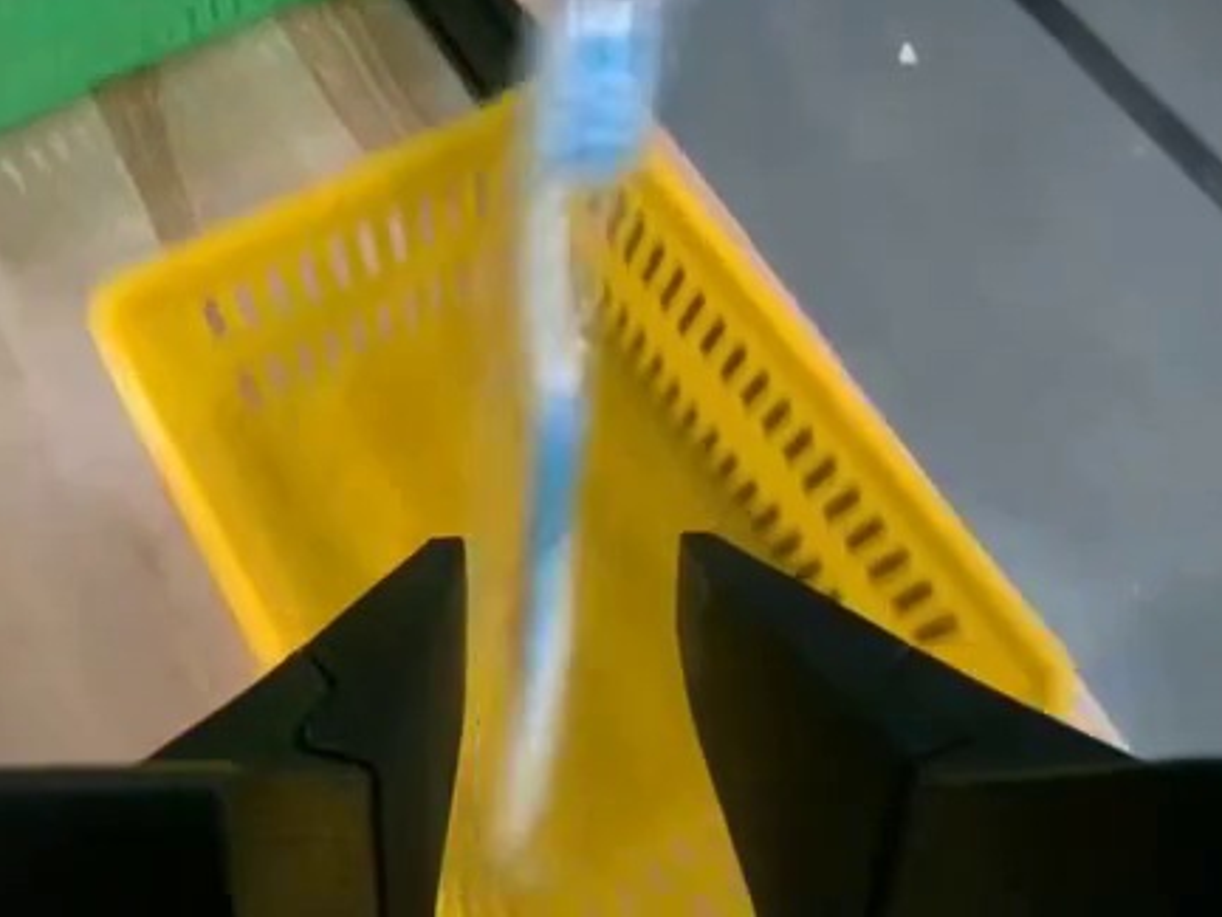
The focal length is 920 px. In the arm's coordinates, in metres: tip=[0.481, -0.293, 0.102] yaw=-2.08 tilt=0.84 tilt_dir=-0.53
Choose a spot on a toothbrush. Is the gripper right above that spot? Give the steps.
Toothbrush: at (602, 40)
Spot straight below the gripper: (535, 693)
Offset right in the image ≈ 0.010 m
Offset up in the image ≈ 0.104 m
Image right, in the arm's axes = (cos(yaw), sin(yaw)) = (cos(-2.08), sin(-2.08)) = (-0.487, -0.873)
Image up, in the arm's axes = (-sin(yaw), cos(yaw)) = (0.873, -0.487)
Move = offset right * image right + offset up * image up = 0.010 * (-0.487, -0.873) + 0.104 * (0.873, -0.487) = (0.086, -0.059) m
Target = tip + move = (0.481, -0.293) + (0.086, -0.059) = (0.567, -0.352) m
Length of the move = sqrt(0.086^2 + (-0.059)^2) = 0.104 m
Lined up (within 0.02 m)? 0.104 >= 0.02, so no
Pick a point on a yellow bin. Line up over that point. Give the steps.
Yellow bin: at (306, 339)
Spot straight below the gripper: (535, 693)
Offset right in the image ≈ -0.051 m
Offset up in the image ≈ 0.075 m
Image right, in the arm's axes = (cos(yaw), sin(yaw)) = (cos(-2.08), sin(-2.08)) = (-0.487, -0.873)
Image up, in the arm's axes = (-sin(yaw), cos(yaw)) = (0.873, -0.487)
Move = offset right * image right + offset up * image up = -0.051 * (-0.487, -0.873) + 0.075 * (0.873, -0.487) = (0.090, 0.008) m
Target = tip + move = (0.481, -0.293) + (0.090, 0.008) = (0.571, -0.285) m
Length of the move = sqrt(0.090^2 + 0.008^2) = 0.090 m
Already lined up (within 0.02 m)? 0.090 >= 0.02, so no
